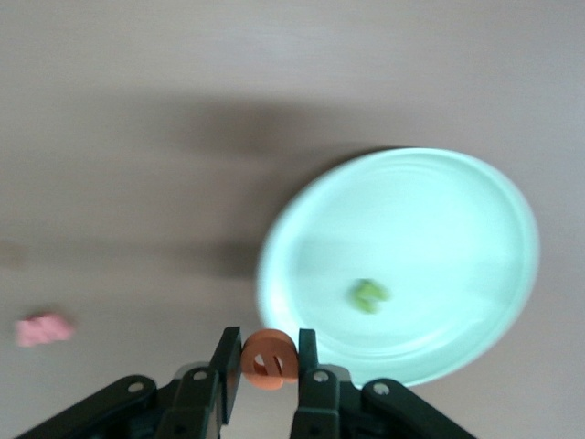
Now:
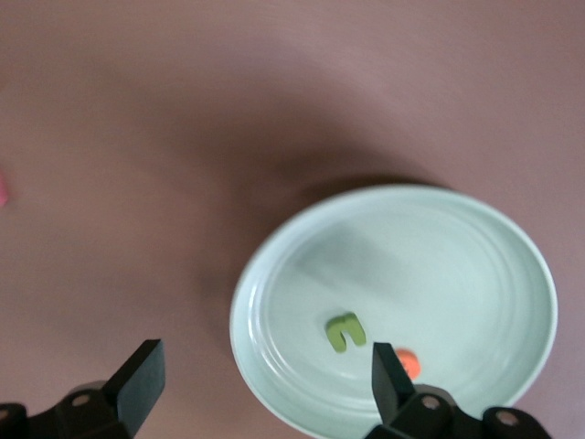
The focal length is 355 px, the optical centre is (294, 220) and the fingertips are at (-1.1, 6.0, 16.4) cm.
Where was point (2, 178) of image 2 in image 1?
[62, 316]
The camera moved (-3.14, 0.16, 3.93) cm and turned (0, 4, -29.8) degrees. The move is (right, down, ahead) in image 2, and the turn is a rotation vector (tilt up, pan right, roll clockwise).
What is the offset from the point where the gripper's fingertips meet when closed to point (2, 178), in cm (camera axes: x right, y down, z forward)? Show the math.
Match in image 1: (62, 316)
Lens distortion: small
Without the rotation = (62, 316) rotated by (0, -4, 29.8) degrees = (7, 180)
Shift in x = 7 - 2 = 5 px, too small to triangulate
Estimated depth ≈ 22.5 cm
Right of the camera ≈ -18.8 cm
Down from the camera ≈ -2.7 cm
Offset = (right, down, depth) - fingertips = (-18.8, -2.7, 22.5) - (-1.1, 6.0, 16.4) = (-17.7, -8.7, 6.1) cm
Between the fingers? no
